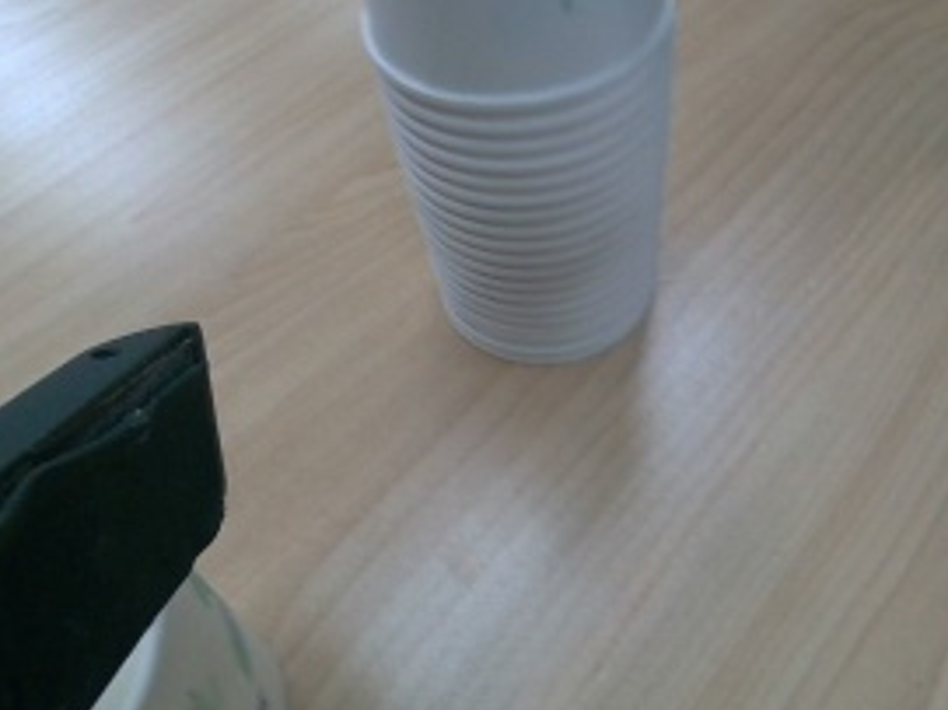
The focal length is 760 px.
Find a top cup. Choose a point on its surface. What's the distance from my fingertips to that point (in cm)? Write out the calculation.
Where the fingertips would meet: pixel (613, 374), depth: about 11.2 cm
Top cup: pixel (501, 19), depth: about 14.5 cm
Ahead = object depth - fingertip depth = 14.5 - 11.2 = 3.3 cm
Right of the fingertips: about -1.8 cm
Down from the fingertips: about -6.7 cm
Distance = sqrt(ahead^2 + right^2 + down^2) = sqrt(3.3^2 + (-1.8)^2 + (-6.7)^2) = 7.7 cm
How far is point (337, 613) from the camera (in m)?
0.200
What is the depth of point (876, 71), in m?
0.303
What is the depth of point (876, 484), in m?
0.208
